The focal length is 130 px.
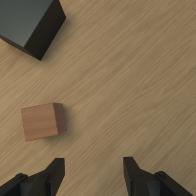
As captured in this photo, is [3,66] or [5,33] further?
[3,66]

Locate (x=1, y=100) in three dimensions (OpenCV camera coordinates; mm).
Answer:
(-158, 4, 230)

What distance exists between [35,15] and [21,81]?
0.10 m

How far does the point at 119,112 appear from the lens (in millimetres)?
221

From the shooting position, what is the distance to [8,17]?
7.38 inches

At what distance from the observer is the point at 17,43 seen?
0.18m

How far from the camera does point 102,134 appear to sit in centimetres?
21.9

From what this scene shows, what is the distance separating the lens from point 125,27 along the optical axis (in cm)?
23.2

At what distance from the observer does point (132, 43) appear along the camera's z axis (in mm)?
230

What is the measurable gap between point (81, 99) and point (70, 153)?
0.09 metres

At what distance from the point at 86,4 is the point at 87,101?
0.17m

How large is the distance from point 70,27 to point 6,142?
216 millimetres

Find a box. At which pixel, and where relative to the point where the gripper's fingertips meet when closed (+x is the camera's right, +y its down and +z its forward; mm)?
(26,24), offset (-92, -158, 69)

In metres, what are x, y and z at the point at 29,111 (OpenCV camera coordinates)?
(-0.090, 0.018, 0.182)

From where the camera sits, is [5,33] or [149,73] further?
[149,73]

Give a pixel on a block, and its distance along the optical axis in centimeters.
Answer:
(43, 121), 18.0 centimeters

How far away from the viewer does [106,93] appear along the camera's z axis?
224 millimetres

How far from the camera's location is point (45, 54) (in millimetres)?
234
